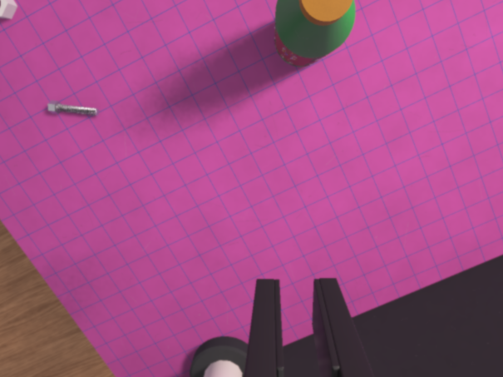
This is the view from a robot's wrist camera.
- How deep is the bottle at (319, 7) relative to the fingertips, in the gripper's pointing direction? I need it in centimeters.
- ~9.8 cm
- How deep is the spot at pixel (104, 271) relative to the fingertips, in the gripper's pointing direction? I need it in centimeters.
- ~25.7 cm
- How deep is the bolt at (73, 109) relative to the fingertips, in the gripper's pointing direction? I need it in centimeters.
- ~26.1 cm
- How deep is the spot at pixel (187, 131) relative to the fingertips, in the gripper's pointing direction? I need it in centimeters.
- ~26.7 cm
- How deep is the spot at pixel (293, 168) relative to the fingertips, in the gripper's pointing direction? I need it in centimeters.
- ~26.3 cm
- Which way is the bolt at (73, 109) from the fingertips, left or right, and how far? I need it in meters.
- Left 0.224 m
